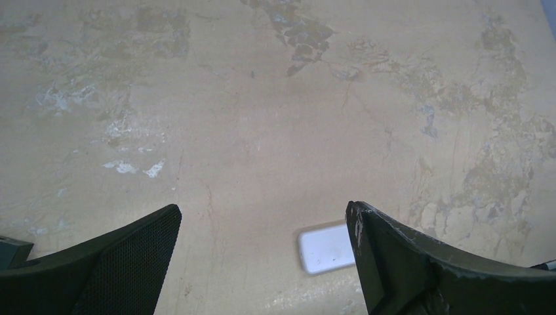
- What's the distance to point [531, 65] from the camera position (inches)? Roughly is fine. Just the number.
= 21
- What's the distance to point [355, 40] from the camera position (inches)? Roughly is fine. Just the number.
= 18
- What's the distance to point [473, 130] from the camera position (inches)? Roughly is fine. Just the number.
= 19
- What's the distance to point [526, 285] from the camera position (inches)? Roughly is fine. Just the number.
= 2
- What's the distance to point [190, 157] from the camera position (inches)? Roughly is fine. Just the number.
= 15
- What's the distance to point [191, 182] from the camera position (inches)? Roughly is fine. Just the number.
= 15
